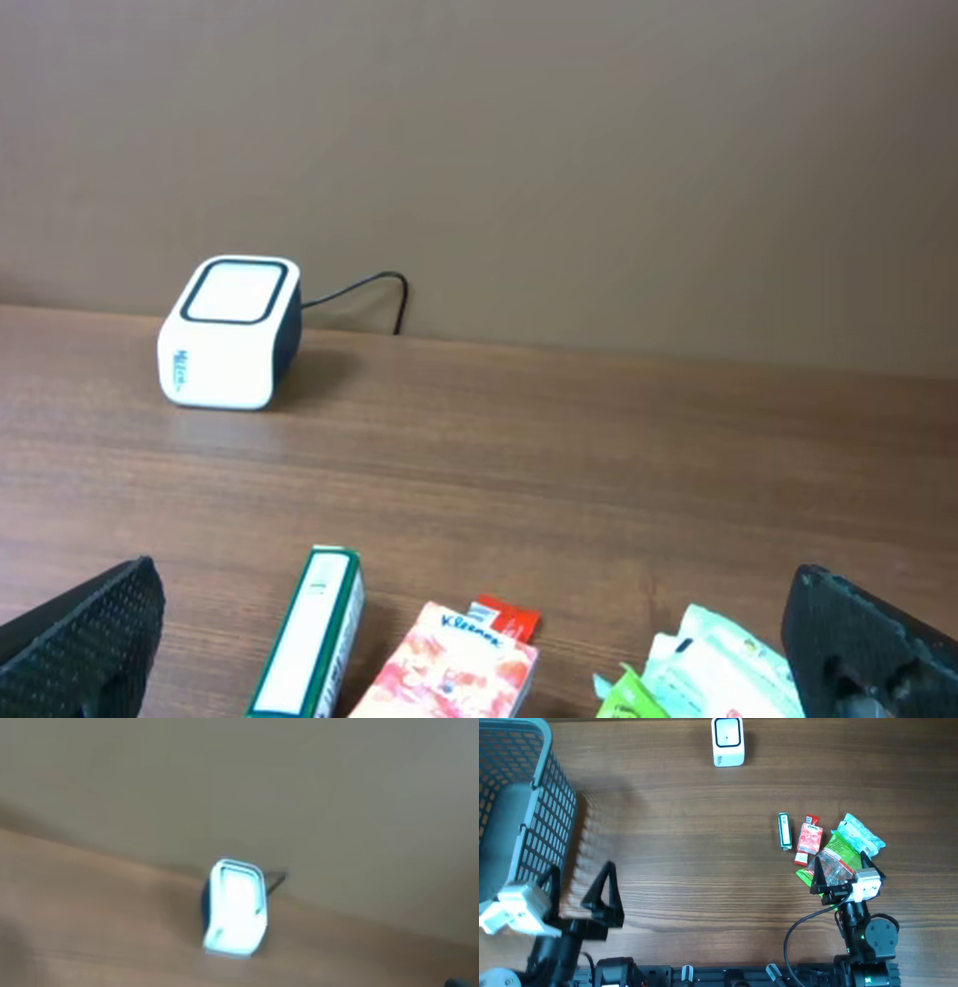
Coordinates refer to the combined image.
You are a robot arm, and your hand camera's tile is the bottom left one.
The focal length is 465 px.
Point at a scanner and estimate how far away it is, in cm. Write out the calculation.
Location: (234, 908)
Edges: (228, 956), (249, 863)
Apparent size = sqrt((249 - 228)^2 + (956 - 863)^2) = 95 px
Actual size ≈ 15.4 cm
Depth = focal length * actual size / apparent size = 465 * 15.4 / 95 = 75.4 cm
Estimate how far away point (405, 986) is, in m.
0.82
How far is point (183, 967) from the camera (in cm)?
66.4
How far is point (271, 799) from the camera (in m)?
0.77
